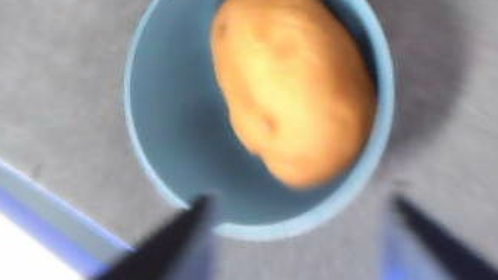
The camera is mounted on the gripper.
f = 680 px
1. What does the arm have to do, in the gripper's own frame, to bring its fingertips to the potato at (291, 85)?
left 0.6 centimeters / down 2.9 centimeters / forward 13.6 centimeters
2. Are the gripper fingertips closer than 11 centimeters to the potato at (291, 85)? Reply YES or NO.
NO
